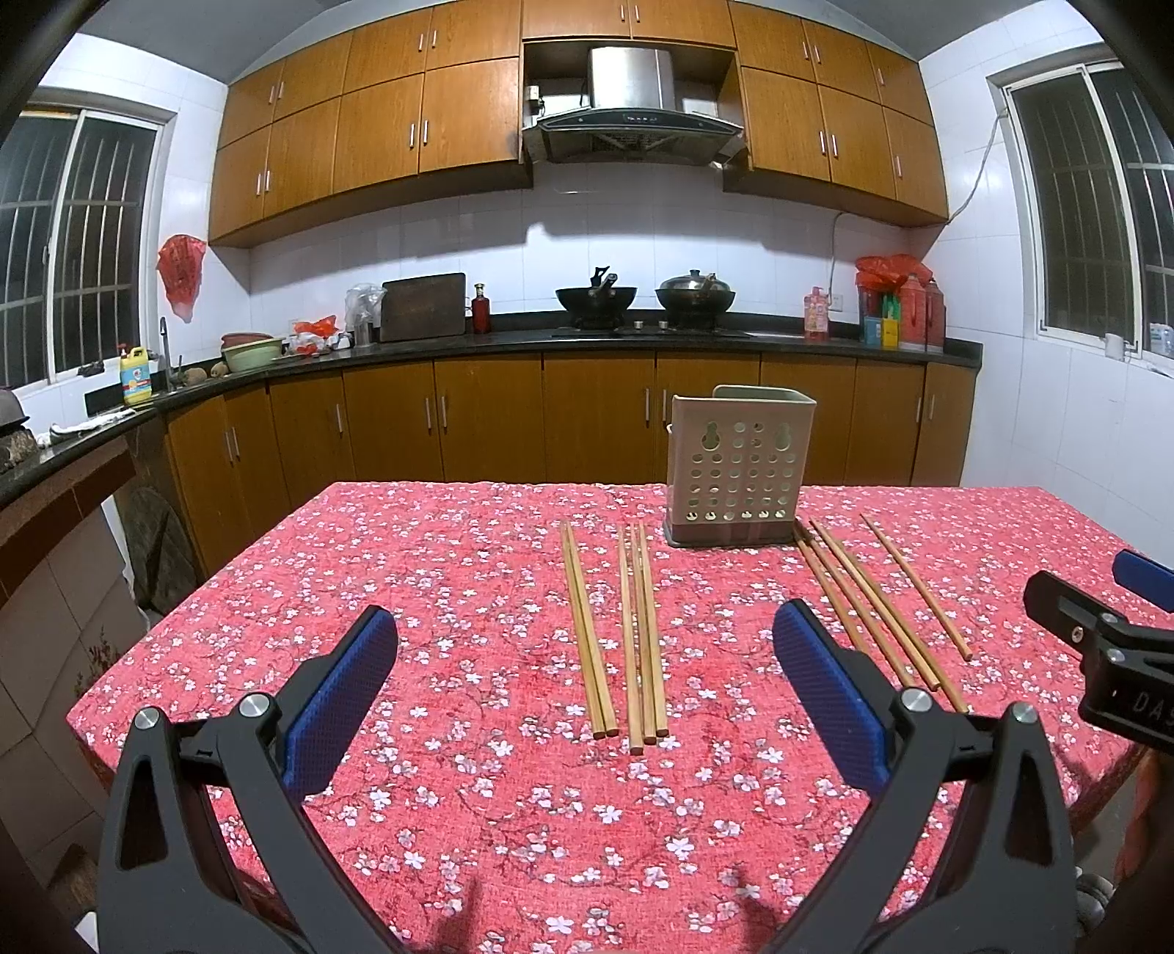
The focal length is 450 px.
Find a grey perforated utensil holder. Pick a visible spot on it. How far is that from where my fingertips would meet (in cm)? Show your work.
Where the fingertips would meet: pixel (584, 594), depth: about 13.1 cm
Grey perforated utensil holder: pixel (739, 442), depth: about 38.3 cm
Ahead = object depth - fingertip depth = 38.3 - 13.1 = 25.2 cm
Right of the fingertips: about 13.6 cm
Down from the fingertips: about -6.5 cm
Straight-line distance = sqrt(ahead^2 + right^2 + down^2) = sqrt(25.2^2 + 13.6^2 + (-6.5)^2) = 29.4 cm
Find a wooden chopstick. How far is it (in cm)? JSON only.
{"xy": [927, 594], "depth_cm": 30.0}
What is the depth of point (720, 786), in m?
0.180
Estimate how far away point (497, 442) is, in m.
1.559
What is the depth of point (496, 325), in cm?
195.1
